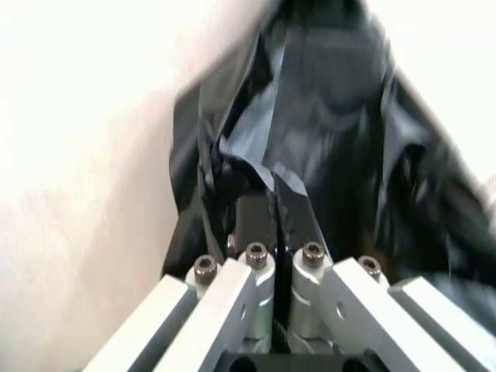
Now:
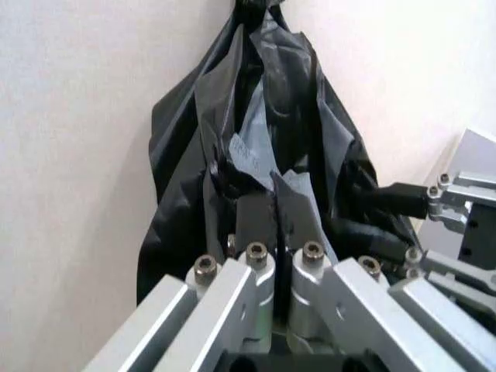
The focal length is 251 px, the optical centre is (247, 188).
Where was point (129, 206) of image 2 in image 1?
[149, 206]
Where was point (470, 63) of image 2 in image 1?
out of view
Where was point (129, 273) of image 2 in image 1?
[151, 270]
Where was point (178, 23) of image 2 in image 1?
out of view
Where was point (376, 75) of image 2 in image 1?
[457, 45]
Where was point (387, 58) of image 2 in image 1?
[478, 20]
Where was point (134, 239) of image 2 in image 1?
[155, 238]
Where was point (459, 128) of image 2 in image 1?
out of view
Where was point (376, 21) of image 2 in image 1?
out of view
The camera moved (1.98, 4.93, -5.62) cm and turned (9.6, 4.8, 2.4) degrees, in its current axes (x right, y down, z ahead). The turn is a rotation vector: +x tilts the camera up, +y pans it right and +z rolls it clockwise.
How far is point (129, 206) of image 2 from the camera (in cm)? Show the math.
Same point in image 1: (149, 206)
Lens distortion: small
Without the rotation = (149, 206) rotated by (-9.6, -4.8, -2.4) degrees = (122, 256)
Parallax in y = 256 - 206 = 50 px
Pixels from centre = 256 - 188 = 68 px
Depth = (focal length * move down - pixels from centre * move ahead) / parallax = (251 * 4.93 - 68 * (-5.62)) / 50 = (1237.43 - (-382.16)) / 50 = 1619.59 / 50 = 32.4 cm
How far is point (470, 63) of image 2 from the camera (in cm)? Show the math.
Same point in image 1: out of view, so can't triangulate
Estimated depth: about 49.7 cm
